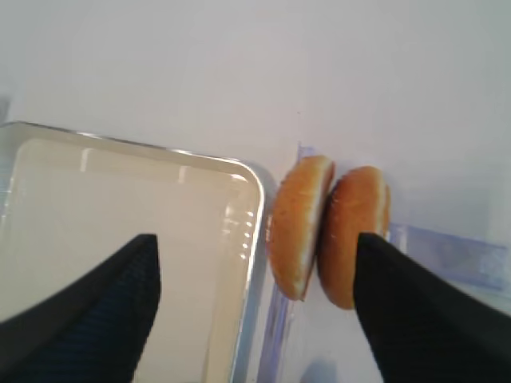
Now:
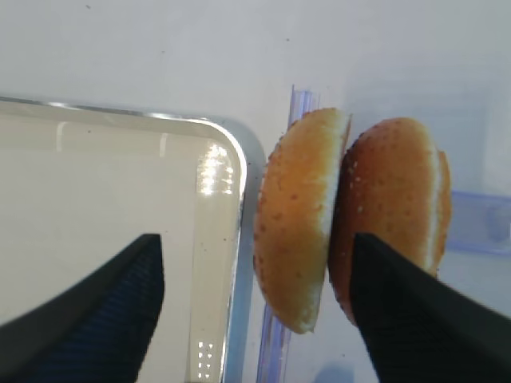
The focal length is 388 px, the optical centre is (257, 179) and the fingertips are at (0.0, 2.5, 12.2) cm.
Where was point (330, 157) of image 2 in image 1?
[316, 180]
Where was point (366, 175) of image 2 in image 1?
[340, 198]
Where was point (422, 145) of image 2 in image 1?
[375, 180]
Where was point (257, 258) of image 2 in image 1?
[269, 241]
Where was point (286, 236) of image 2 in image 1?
[287, 223]
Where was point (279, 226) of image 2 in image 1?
[284, 218]
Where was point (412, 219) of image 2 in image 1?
[366, 223]
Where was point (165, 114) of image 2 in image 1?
[190, 151]
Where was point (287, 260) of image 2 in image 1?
[288, 238]
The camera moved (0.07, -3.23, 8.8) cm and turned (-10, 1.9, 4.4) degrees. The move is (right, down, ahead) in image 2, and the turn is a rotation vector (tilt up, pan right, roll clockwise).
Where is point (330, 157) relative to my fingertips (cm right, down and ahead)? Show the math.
Match in image 1: (316, 180)
Lens distortion: small
Corrected for the turn = (316, 180) rotated by (10, -1.9, -4.4) degrees = (301, 108)
Disparity in y = 108 - 157 = -49 px
Pixels from centre = 108 - 179 = -71 px
Depth = (focal length * move down - pixels from centre * move ahead) / disparity = (388 * (-3.23) - (-71) * 8.8) / (-49) = (-1253.24 - (-624.8)) / (-49) = -628.44 / (-49) = 12.8 cm
Right of the camera = (x - centre x) * depth / focal length = (330 - 257) * 12.8 / 388 = 2.4 cm
Down from the camera = (y - centre y) * depth / focal length = (157 - 179) * 12.8 / 388 = -0.7 cm
Offset = (right, down, depth) - fingertips = (2.4, -0.7, 12.8) - (0.0, 2.5, 12.2) = (2.4, -3.2, 0.6) cm
Between the fingers? no
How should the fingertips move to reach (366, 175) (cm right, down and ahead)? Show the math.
Match in image 1: (340, 198)
Lens distortion: small
Corrected for the turn = (340, 198) rotated by (10, -1.9, -4.4) degrees = (326, 124)
Disparity in y = 124 - 175 = -51 px
Pixels from centre = 124 - 179 = -55 px
Depth = (focal length * move down - pixels from centre * move ahead) / disparity = (388 * (-3.23) - (-55) * 8.8) / (-51) = (-1253.24 - (-484)) / (-51) = -769.24 / (-51) = 15.1 cm
Right of the camera = (x - centre x) * depth / focal length = (366 - 257) * 15.1 / 388 = 4.2 cm
Down from the camera = (y - centre y) * depth / focal length = (175 - 179) * 15.1 / 388 = -0.2 cm
Offset = (right, down, depth) - fingertips = (4.2, -0.2, 15.1) - (0.0, 2.5, 12.2) = (4.2, -2.7, 2.9) cm
Between the fingers? no
